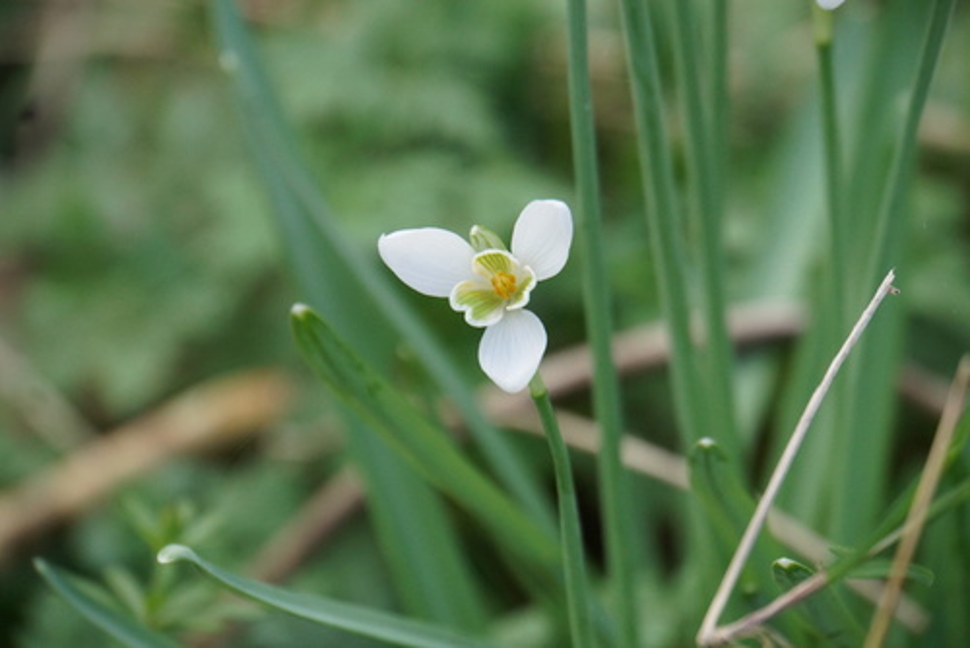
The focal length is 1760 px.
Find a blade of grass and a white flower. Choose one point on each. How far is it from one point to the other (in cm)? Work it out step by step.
Blade of grass: at (363, 445), depth ≈ 46.2 cm
White flower: at (489, 282), depth ≈ 33.2 cm
Offset in the image plane ≈ 5.2 cm
Depth offset = 46.2 − 33.2 = 13.0 cm
Distance = √(offset in the image plane² + depth offset²) = √(5.2² + 13.0²) = 14.0 cm
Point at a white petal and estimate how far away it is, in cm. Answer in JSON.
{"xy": [427, 259], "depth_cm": 32.7}
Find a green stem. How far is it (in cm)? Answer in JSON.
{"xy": [833, 167], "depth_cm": 39.1}
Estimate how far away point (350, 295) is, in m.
0.48
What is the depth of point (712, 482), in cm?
36.2
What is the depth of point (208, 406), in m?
0.68
